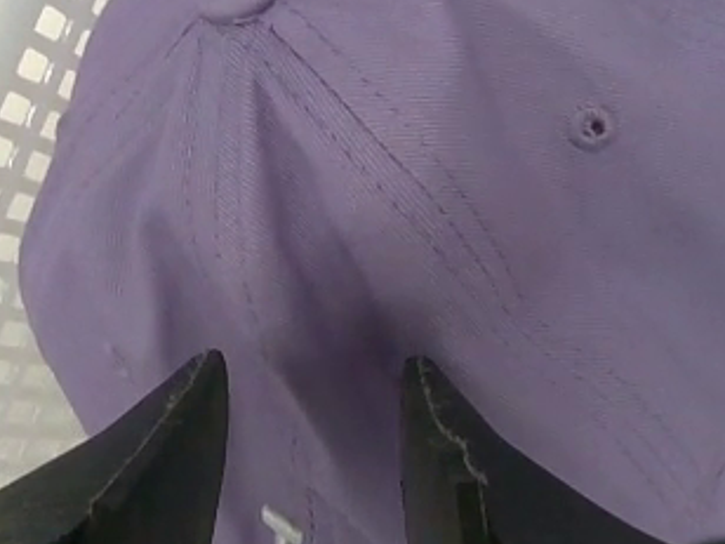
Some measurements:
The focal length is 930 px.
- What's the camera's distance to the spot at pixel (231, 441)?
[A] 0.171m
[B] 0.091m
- [A] 0.171m
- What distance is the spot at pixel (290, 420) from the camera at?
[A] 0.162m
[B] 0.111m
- [A] 0.162m
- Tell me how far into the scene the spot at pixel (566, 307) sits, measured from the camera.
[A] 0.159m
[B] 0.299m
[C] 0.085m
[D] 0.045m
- [A] 0.159m
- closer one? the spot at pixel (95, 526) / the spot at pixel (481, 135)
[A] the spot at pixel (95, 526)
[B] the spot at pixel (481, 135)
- [A] the spot at pixel (95, 526)
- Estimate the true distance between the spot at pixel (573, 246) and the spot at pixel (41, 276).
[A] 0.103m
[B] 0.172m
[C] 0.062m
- [A] 0.103m
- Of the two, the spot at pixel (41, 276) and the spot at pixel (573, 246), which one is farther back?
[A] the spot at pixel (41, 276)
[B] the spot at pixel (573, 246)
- [A] the spot at pixel (41, 276)
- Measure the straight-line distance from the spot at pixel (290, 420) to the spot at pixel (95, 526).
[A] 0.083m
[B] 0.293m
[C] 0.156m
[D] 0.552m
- [A] 0.083m
